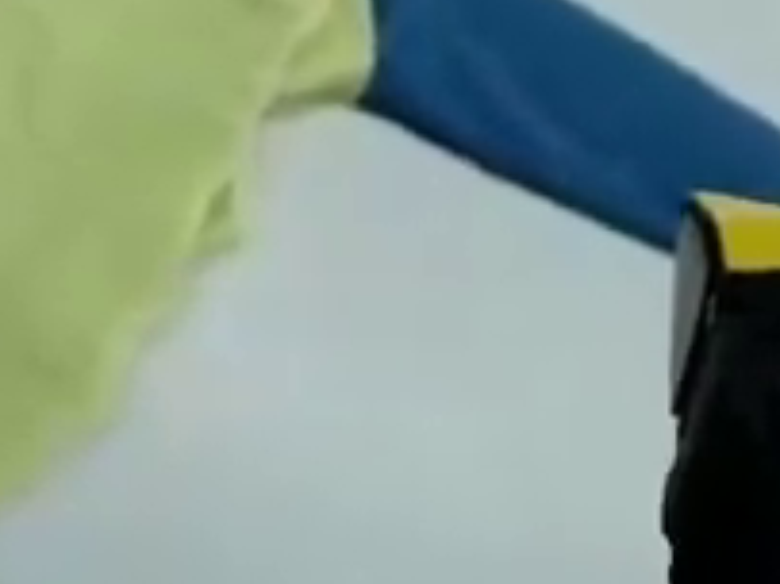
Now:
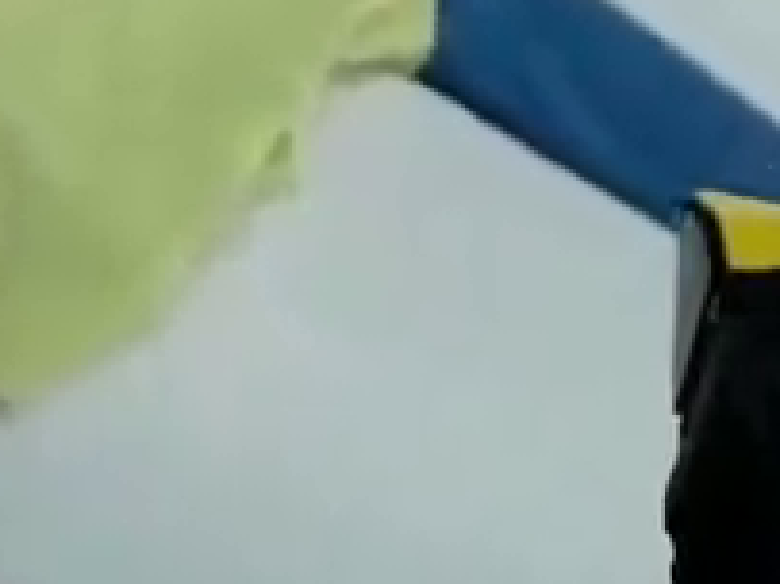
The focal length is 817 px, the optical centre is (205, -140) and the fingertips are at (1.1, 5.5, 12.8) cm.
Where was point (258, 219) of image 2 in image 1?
[205, 282]
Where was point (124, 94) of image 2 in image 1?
[49, 157]
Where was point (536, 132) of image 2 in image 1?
[489, 149]
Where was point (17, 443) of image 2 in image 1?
out of view
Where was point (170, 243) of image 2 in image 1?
[116, 325]
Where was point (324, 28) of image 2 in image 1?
[257, 57]
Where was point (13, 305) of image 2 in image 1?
out of view
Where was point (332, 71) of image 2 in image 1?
[270, 106]
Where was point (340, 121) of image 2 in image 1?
[282, 160]
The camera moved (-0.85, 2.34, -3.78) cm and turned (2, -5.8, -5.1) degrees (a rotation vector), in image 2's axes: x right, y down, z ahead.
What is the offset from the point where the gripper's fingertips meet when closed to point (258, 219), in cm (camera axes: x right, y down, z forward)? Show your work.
In image 1: (205, 282)
Lens distortion: too large to triangulate
Estimated depth ≈ 30.4 cm
Right of the camera ≈ 2.1 cm
Down from the camera ≈ 14.4 cm
From the fingertips = (right, down, depth) - fingertips = (2.1, 14.4, 30.4) - (1.1, 5.5, 12.8) = (1.0, 8.9, 17.6) cm
Between the fingers? no
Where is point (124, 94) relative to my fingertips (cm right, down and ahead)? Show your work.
In image 1: (49, 157)
Lens distortion: too large to triangulate
Estimated depth ≈ 35.5 cm
Right of the camera ≈ -3.6 cm
Down from the camera ≈ 10.5 cm
From the fingertips = (right, down, depth) - fingertips = (-3.6, 10.5, 35.5) - (1.1, 5.5, 12.8) = (-4.7, 5.0, 22.7) cm
Between the fingers? no
